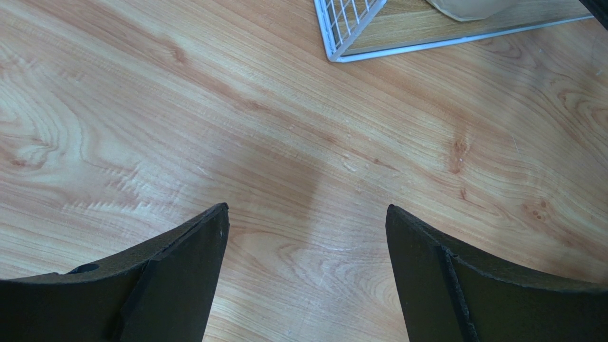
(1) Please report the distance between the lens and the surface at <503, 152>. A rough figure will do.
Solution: Approx. 245 millimeters.
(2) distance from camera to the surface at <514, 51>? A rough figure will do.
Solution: Approx. 248 millimeters.
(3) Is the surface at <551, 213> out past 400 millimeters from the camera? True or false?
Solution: False.
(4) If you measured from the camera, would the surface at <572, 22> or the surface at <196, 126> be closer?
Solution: The surface at <196, 126>.
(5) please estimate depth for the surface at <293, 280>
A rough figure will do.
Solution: Approx. 208 millimeters.
